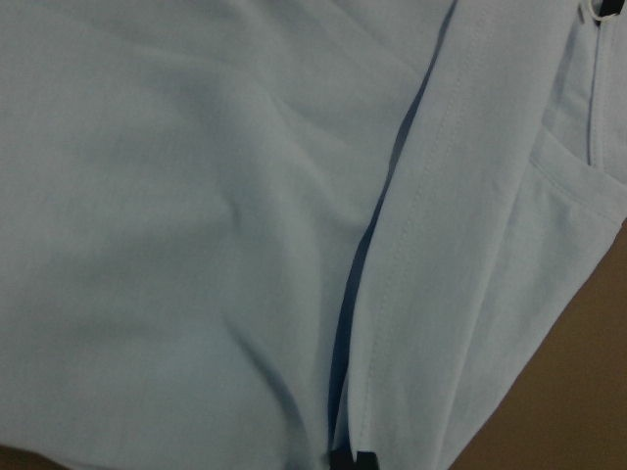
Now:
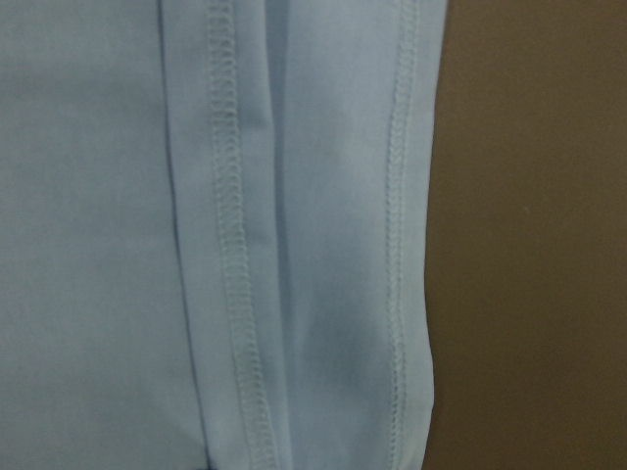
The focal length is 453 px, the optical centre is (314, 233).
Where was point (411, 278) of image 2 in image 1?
out of view
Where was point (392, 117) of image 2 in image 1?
out of view
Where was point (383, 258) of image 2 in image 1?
out of view
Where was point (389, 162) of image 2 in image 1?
out of view
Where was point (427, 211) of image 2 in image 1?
out of view
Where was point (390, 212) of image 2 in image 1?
out of view
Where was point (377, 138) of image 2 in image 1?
out of view
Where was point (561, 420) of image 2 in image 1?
out of view
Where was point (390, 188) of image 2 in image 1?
out of view
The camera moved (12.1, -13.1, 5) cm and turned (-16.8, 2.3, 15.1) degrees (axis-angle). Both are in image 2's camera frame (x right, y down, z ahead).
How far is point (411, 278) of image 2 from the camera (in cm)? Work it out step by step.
Same point in image 1: out of view, so can't triangulate
Estimated depth ≈ 15.5 cm
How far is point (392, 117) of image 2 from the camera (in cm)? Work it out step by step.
Same point in image 1: out of view, so can't triangulate
Estimated depth ≈ 14.4 cm
